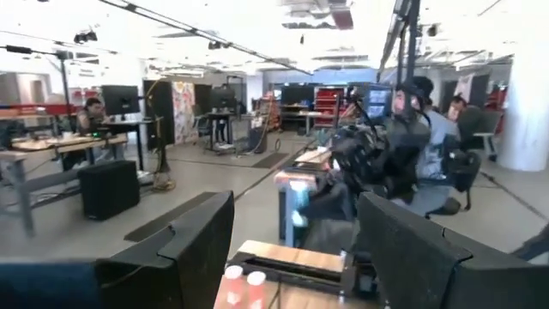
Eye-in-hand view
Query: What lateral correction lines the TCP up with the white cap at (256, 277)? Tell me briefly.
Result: 44mm left or so.
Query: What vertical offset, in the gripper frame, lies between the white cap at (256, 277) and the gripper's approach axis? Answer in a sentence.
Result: It's 283mm down.
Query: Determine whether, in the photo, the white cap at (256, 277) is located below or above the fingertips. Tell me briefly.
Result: The white cap at (256, 277) appears below the fingertips in the photo.
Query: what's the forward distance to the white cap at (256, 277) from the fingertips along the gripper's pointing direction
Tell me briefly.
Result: About 260mm along the axis.
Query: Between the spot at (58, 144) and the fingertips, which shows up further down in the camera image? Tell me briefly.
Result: In the camera image, the fingertips appear further down.
